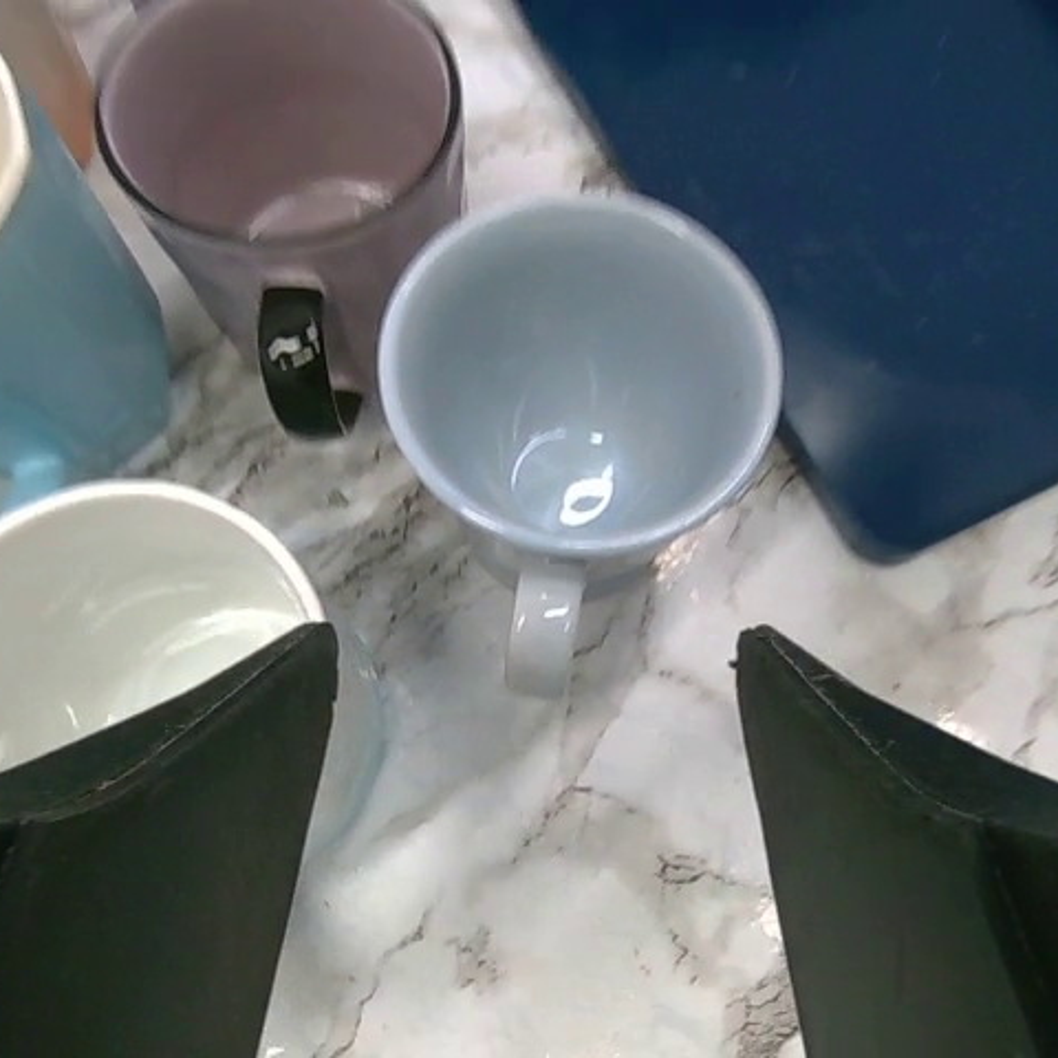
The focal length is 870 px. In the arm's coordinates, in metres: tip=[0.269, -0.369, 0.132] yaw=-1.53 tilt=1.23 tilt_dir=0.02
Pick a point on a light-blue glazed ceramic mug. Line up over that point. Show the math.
Light-blue glazed ceramic mug: pixel (583, 351)
Spot straight below the gripper: (531, 684)
Gap right in the image ≈ 0.013 m
Gap up in the image ≈ 0.092 m
Image right, in the arm's axes = (cos(yaw), sin(yaw)) = (cos(-1.53), sin(-1.53)) = (0.041, -0.999)
Image up, in the arm's axes = (-sin(yaw), cos(yaw)) = (0.999, 0.041)
Move = gap right × image right + gap up × image up = 0.013 × (0.041, -0.999) + 0.092 × (0.999, 0.041) = (0.092, -0.009) m
Goal = tip + move = (0.269, -0.369) + (0.092, -0.009) = (0.361, -0.378) m
Length of the move = √(0.092² + (-0.009)²) = 0.092 m
Lined up before the move (within 0.02 m)? 0.092 ≥ 0.02, so no
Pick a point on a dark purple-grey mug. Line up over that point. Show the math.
Dark purple-grey mug: pixel (281, 137)
Spot straight below the gripper: (531, 684)
Gap right in the image ≈ -0.078 m
Gap up in the image ≈ 0.172 m
Image right, in the arm's axes = (cos(yaw), sin(yaw)) = (cos(-1.53), sin(-1.53)) = (0.041, -0.999)
Image up, in the arm's axes = (-sin(yaw), cos(yaw)) = (0.999, 0.041)
Move = gap right × image right + gap up × image up = -0.078 × (0.041, -0.999) + 0.172 × (0.999, 0.041) = (0.169, 0.085) m
Goal = tip + move = (0.269, -0.369) + (0.169, 0.085) = (0.438, -0.284) m
Length of the move = √(0.169² + 0.085²) = 0.189 m
Lined up before the move (within 0.02 m)? 0.189 ≥ 0.02, so no
